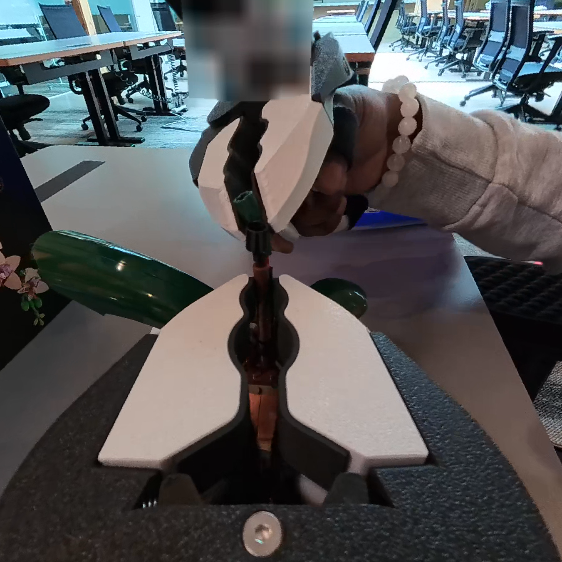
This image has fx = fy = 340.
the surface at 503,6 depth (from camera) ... 351.5 centimeters
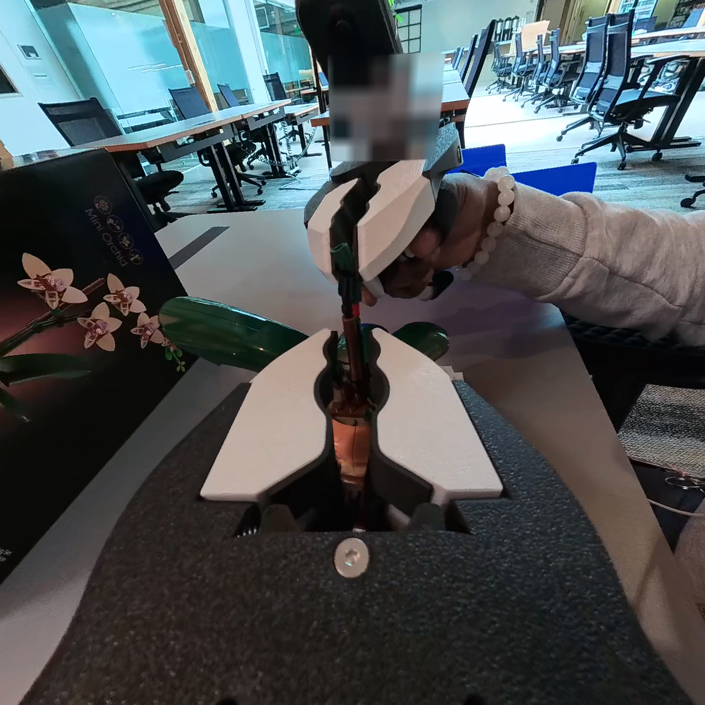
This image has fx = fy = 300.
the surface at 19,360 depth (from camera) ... 18.2 centimeters
